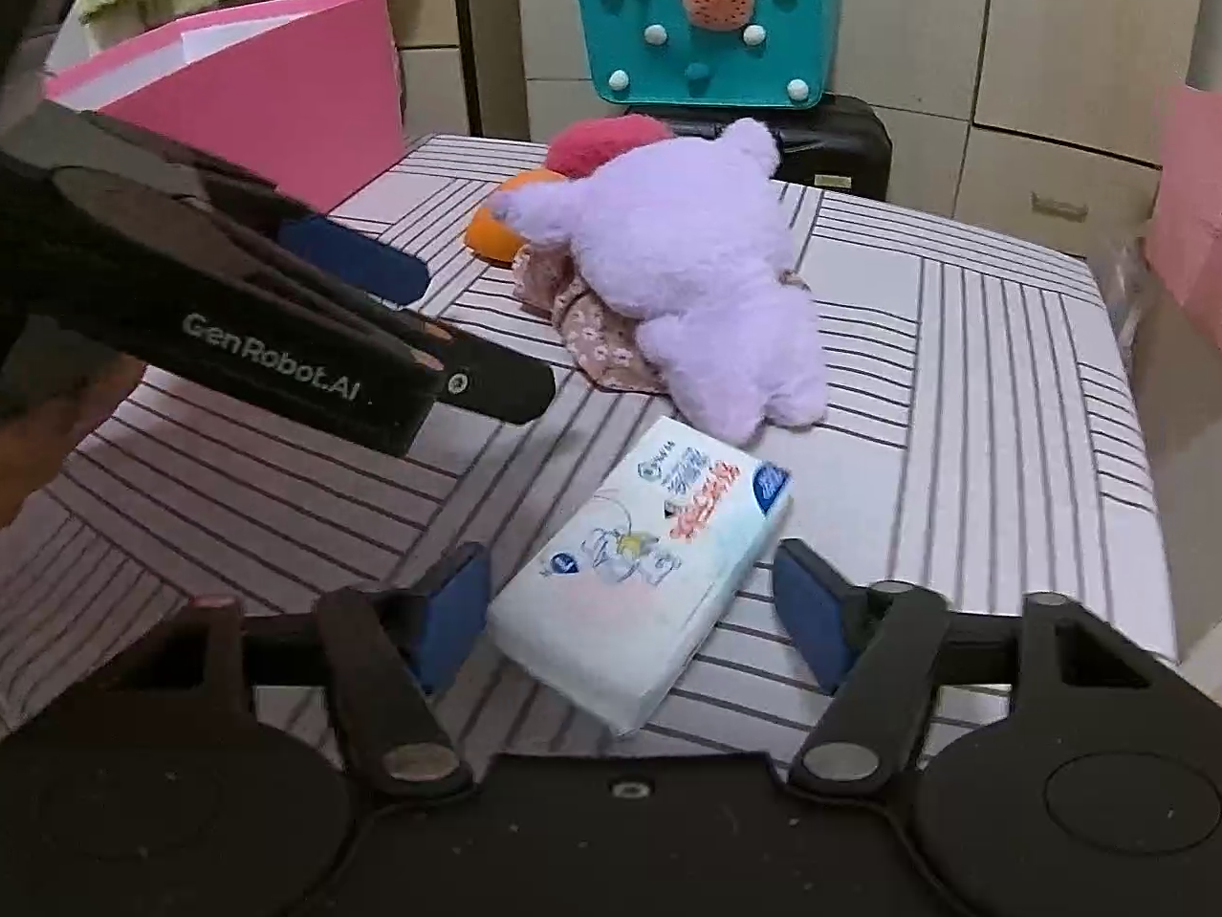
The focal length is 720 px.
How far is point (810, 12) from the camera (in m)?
0.73
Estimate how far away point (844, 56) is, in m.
0.92
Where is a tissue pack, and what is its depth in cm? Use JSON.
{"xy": [649, 565], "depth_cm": 16.1}
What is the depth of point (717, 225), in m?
0.21
